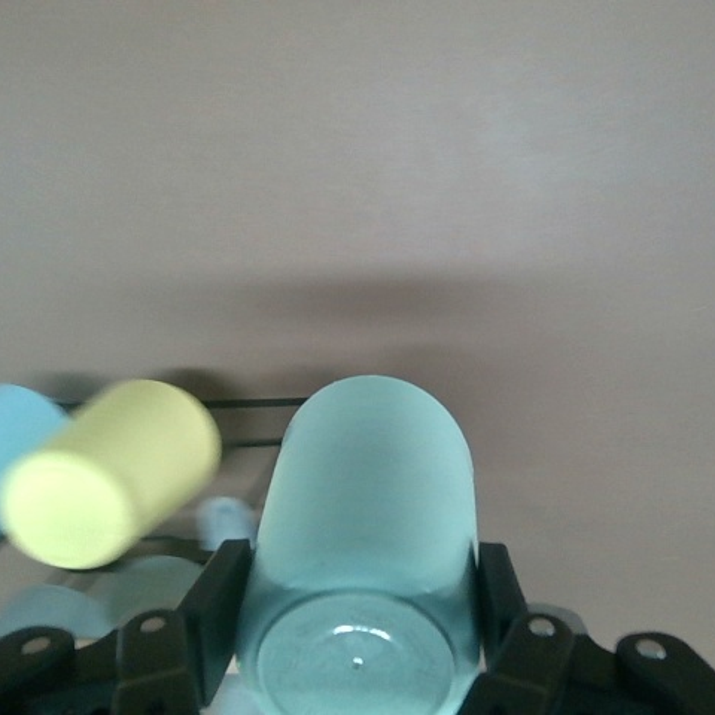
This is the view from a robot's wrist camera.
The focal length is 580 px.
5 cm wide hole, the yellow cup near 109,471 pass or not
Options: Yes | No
No
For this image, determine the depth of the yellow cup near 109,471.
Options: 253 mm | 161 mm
253 mm
